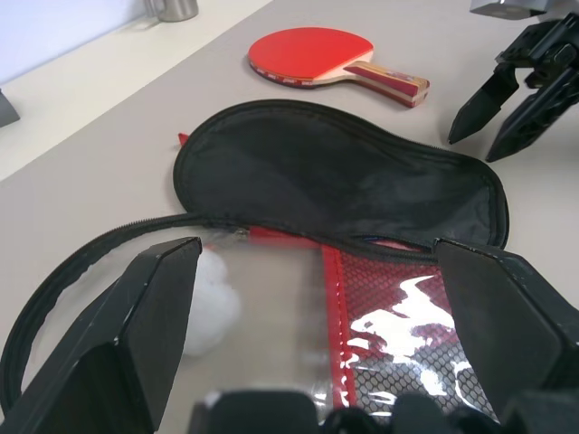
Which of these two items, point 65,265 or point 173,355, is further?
point 65,265

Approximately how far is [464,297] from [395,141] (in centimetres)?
23.9

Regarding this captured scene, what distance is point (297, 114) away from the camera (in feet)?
1.113

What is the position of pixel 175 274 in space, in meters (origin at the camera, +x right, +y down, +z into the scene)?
(-0.027, 0.013, 0.083)

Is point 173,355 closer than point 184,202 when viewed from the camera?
Yes

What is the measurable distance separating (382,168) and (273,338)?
166mm

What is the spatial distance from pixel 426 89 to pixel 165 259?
1.164 feet

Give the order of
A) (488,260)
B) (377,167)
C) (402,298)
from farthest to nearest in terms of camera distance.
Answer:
(377,167), (402,298), (488,260)

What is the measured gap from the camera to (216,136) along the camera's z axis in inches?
12.48

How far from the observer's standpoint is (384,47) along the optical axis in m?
0.466

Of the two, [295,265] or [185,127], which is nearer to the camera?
[295,265]

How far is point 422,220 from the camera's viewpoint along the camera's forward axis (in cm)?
25.2

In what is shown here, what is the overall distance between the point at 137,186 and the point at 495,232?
27.1 centimetres

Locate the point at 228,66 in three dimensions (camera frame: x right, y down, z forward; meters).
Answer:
(-0.081, -0.194, 0.454)

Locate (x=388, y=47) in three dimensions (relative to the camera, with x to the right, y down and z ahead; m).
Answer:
(0.125, -0.223, 0.465)

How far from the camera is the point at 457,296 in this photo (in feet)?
0.299

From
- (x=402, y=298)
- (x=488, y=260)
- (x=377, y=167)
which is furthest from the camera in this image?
(x=377, y=167)

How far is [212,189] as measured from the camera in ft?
0.909

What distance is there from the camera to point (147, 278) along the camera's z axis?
0.227 ft

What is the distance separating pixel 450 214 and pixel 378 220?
0.052 metres

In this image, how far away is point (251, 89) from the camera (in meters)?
0.405

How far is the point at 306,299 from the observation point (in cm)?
21.7

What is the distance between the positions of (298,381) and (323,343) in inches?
0.97
